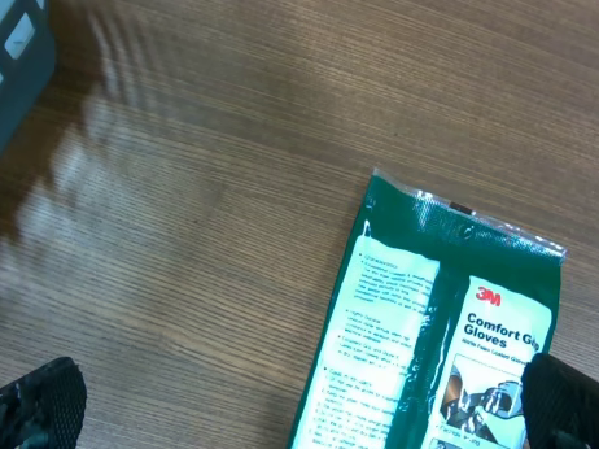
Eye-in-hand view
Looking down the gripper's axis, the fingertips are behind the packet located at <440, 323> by 12.2 centimetres.
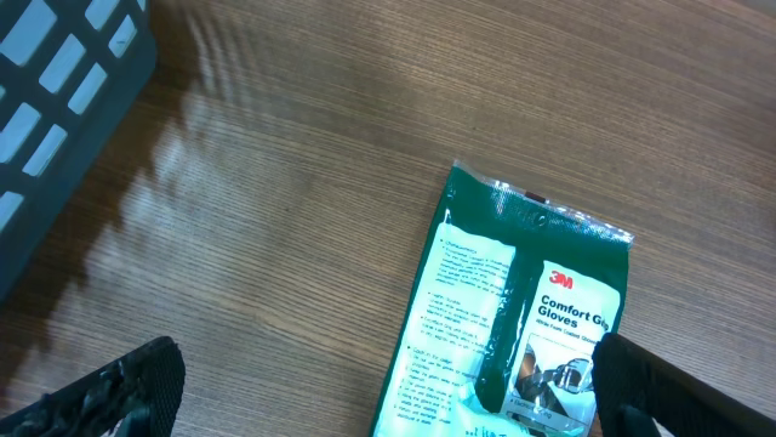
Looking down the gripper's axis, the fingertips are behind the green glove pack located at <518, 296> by 12.4 centimetres.
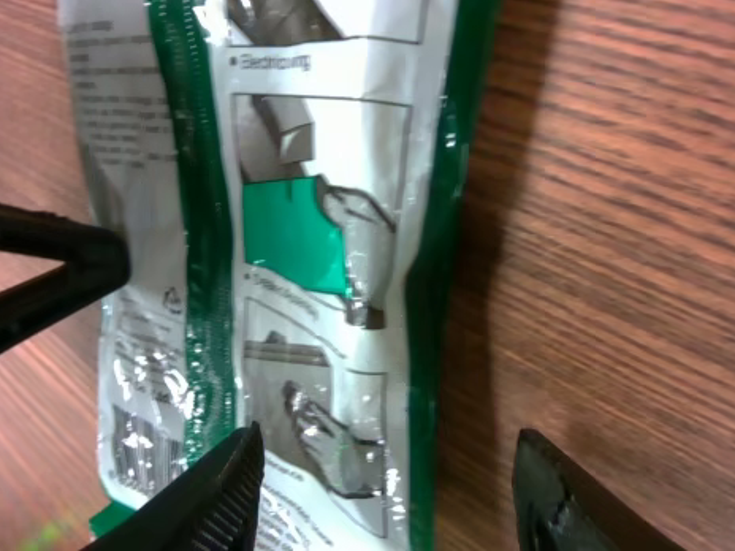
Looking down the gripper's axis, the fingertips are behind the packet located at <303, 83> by 2.5 centimetres.
